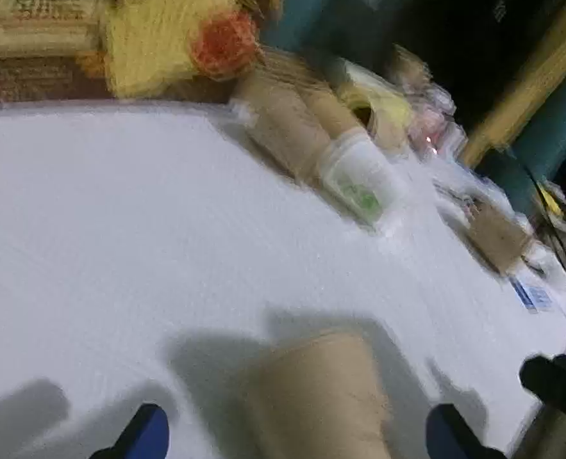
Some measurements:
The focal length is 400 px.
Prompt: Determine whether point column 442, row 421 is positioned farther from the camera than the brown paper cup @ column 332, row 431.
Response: No

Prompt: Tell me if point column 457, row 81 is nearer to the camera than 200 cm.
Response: Yes

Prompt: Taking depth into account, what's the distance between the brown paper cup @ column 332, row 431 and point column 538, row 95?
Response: Around 118.1 cm

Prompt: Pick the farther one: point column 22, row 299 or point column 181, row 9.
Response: Point column 181, row 9

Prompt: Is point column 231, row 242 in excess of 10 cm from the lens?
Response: Yes

